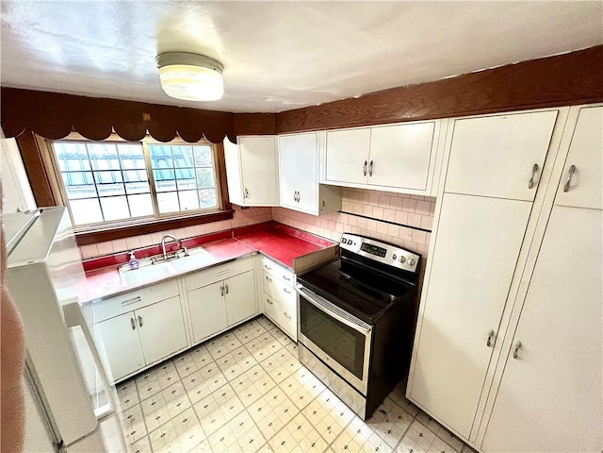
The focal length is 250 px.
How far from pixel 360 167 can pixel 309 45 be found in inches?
38.9

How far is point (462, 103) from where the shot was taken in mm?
1228

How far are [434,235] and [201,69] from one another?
142 centimetres

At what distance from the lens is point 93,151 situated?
2.11 meters

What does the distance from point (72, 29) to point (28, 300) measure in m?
0.76

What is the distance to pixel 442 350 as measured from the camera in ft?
5.07

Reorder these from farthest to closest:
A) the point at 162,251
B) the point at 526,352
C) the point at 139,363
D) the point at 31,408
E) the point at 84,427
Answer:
the point at 162,251 → the point at 139,363 → the point at 526,352 → the point at 84,427 → the point at 31,408

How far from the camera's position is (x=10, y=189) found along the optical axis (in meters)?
1.37

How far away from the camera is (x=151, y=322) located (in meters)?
2.05

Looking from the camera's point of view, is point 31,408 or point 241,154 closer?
point 31,408

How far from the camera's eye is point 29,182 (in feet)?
5.92

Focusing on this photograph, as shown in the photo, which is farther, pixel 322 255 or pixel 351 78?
pixel 322 255

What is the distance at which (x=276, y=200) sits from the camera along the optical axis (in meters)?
2.56

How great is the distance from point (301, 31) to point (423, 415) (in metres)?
2.41

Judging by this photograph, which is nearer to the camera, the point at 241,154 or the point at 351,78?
the point at 351,78

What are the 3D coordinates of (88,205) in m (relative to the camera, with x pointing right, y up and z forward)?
(-1.84, 0.18, 2.15)

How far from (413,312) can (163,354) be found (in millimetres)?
2126

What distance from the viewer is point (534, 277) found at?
44.6 inches

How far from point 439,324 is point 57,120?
266 centimetres

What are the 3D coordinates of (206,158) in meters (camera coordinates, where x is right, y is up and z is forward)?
(-1.02, 0.74, 2.70)

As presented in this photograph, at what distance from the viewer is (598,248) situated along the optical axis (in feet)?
3.17

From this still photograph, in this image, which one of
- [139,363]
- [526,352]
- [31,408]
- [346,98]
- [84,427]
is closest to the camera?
[31,408]

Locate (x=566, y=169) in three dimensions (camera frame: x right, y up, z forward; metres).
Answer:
(1.06, 0.23, 0.99)
